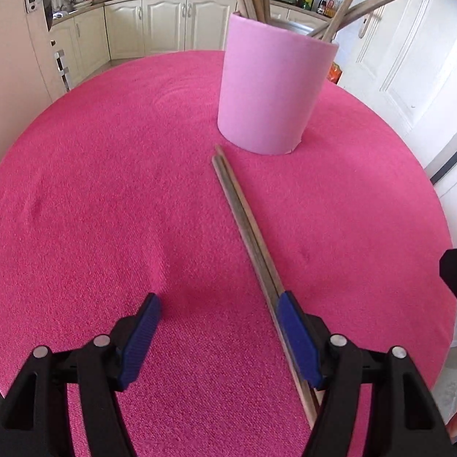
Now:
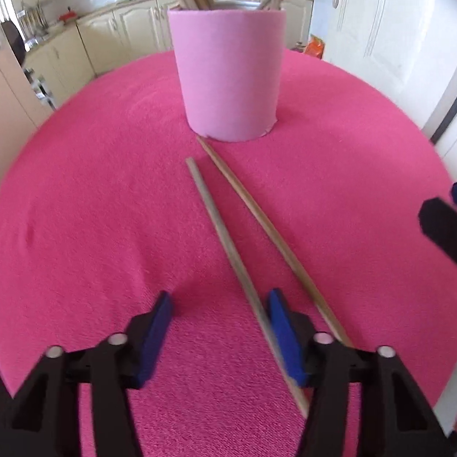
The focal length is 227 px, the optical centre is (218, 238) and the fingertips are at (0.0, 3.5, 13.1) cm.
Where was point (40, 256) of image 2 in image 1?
[46, 233]
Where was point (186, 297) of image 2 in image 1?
[205, 296]
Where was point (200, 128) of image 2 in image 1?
[230, 134]
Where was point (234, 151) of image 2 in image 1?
[261, 163]
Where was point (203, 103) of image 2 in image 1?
[240, 111]
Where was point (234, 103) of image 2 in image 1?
[272, 118]
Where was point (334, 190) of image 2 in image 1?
[346, 215]
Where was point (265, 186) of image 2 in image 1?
[287, 201]
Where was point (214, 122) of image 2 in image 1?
[245, 132]
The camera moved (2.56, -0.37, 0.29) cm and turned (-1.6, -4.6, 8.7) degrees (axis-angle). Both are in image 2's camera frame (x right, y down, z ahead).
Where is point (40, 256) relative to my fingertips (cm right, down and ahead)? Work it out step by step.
Match in image 1: (46, 233)
Lens distortion: too large to triangulate
Depth by eye: about 13.6 cm
Right of the camera: about -13.9 cm
Down from the camera: about 1.4 cm
Offset = (right, down, depth) - fingertips = (-13.9, 1.4, 13.6) - (0.0, 3.5, 13.1) = (-13.9, -2.1, 0.5) cm
Is that point where the fingertips would close? no
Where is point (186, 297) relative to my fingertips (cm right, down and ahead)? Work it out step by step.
Match in image 1: (205, 296)
Lens distortion: small
Without the rotation = (205, 296) rotated by (1.6, 4.6, -8.7) degrees = (232, 289)
Disparity in x = 232 - 186 = 46 px
Pixels from centre = 232 - 218 = 14 px
Depth = (focal length * move right - pixels from centre * move ahead) / disparity = (227 * 2.56 - 14 * 0.29) / 46 = (581.12 - 4.06) / 46 = 577.06 / 46 = 12.5 cm
Right of the camera = (x - centre x) * depth / focal length = (186 - 218) * 12.5 / 227 = -1.8 cm
Down from the camera = (y - centre y) * depth / focal length = (297 - 238) * 12.5 / 227 = 3.2 cm
Offset = (right, down, depth) - fingertips = (-1.8, 3.2, 12.5) - (0.0, 3.5, 13.1) = (-1.8, -0.3, -0.6) cm
Is that point where the fingertips would close? yes
